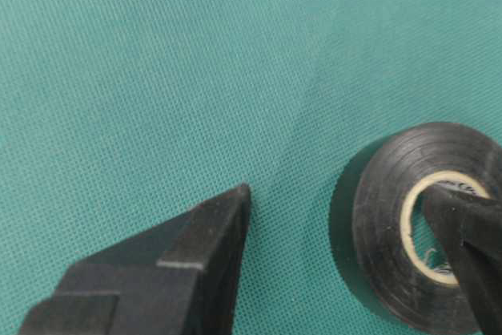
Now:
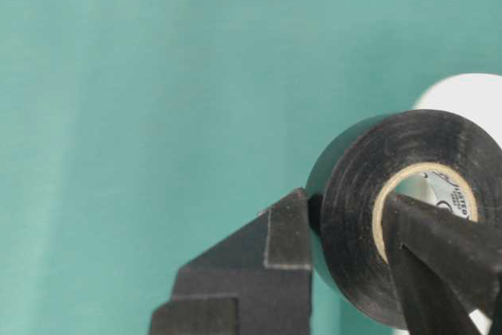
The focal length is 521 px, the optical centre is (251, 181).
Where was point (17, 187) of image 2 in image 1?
[233, 136]
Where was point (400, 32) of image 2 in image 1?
out of view
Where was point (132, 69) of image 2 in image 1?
[379, 44]
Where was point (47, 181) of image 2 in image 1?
[265, 139]
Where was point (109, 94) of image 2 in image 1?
[349, 65]
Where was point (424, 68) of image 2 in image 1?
out of view
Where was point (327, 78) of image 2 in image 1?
out of view
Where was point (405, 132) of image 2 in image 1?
moved
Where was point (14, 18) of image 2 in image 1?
out of view
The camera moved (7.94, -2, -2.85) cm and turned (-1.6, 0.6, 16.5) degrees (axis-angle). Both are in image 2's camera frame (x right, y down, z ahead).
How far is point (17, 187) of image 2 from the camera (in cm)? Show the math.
Match in image 1: (233, 136)
Lens distortion: small
Without the rotation = (233, 136) rotated by (1.6, -0.6, -16.5) degrees = (213, 129)
Disparity in x = 213 - 17 = 196 px
Pixels from centre = 213 - 251 = -38 px
Depth = (focal length * move right - pixels from centre * move ahead) / disparity = (521 * 7.94 - (-38) * (-2.85)) / 196 = (4136.74 - 108.3) / 196 = 4028.44 / 196 = 20.6 cm
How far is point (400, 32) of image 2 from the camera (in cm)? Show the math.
Match in image 1: out of view, so can't triangulate
Depth by eye: about 25.5 cm
